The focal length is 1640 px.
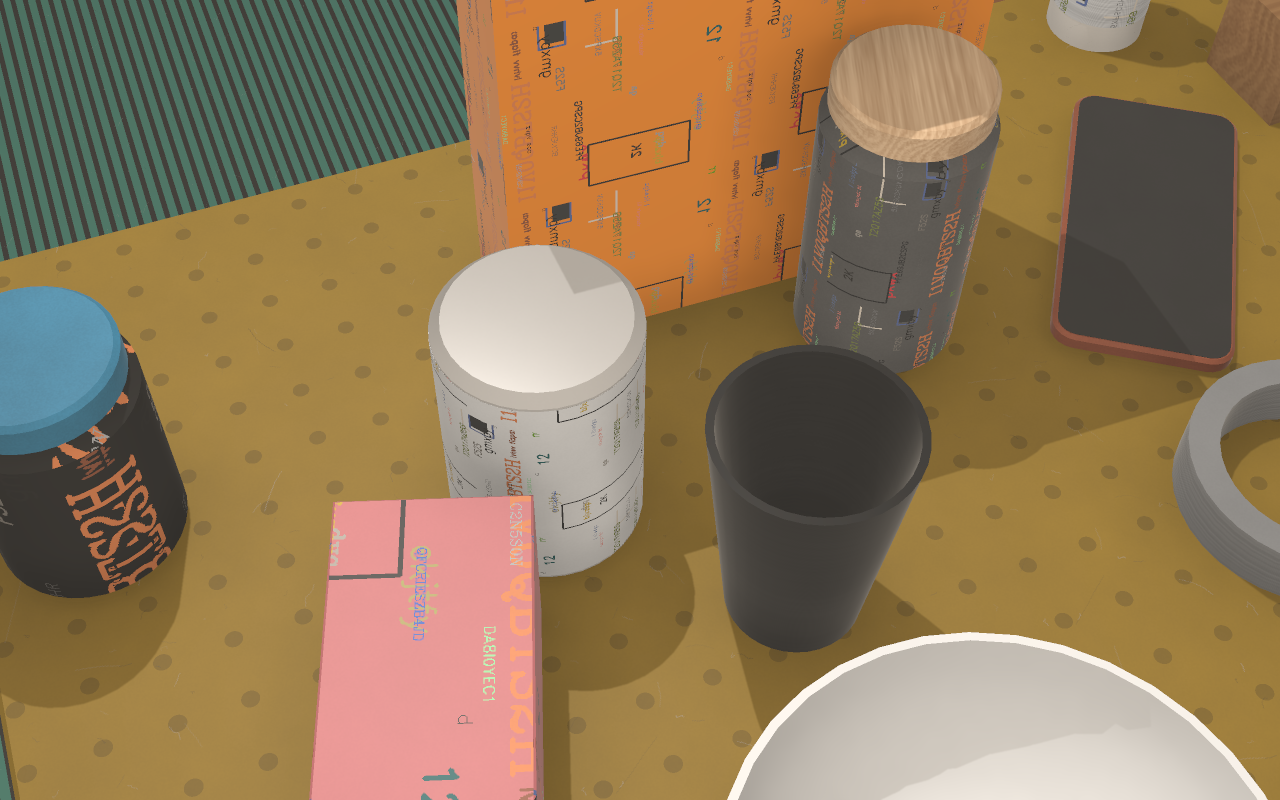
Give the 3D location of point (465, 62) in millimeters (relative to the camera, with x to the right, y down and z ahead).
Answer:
(-66, -128, 620)

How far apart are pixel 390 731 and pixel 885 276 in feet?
0.85

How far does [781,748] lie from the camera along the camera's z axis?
0.52 metres

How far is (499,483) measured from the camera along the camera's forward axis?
57.0cm

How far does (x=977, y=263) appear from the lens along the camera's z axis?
721 mm

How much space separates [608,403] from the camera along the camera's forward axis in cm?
54.5

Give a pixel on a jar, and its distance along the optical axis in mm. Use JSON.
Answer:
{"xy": [896, 193], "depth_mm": 593}

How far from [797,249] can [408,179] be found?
184mm

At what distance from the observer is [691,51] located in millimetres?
592

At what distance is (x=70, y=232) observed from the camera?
1.90 metres

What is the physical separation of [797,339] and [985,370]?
0.08 meters

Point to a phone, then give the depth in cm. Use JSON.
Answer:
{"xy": [1148, 235], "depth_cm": 72.1}

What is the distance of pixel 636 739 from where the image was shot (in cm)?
57.7

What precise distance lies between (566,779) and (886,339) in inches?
8.57

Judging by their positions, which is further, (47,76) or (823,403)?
(47,76)

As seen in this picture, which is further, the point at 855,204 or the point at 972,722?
the point at 855,204

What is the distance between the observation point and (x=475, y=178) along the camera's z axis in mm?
669

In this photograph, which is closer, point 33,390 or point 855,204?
point 33,390

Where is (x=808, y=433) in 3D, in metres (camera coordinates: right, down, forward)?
(0.060, 0.012, 0.587)
